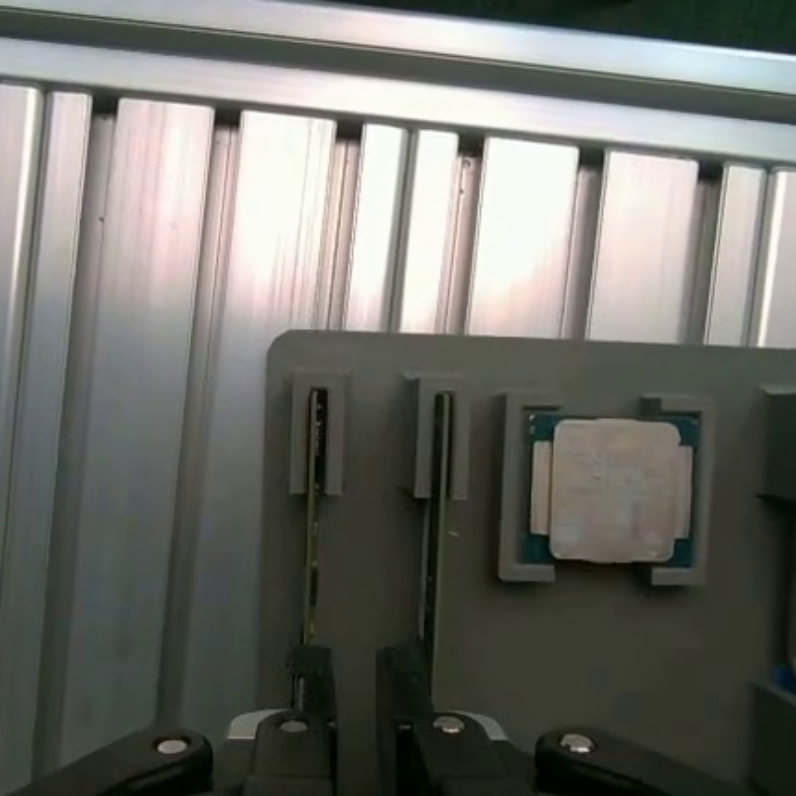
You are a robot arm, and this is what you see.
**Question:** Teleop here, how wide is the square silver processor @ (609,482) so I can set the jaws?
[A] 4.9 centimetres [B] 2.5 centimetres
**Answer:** [A]

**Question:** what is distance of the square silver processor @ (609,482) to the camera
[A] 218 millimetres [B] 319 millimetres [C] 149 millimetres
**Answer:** [A]

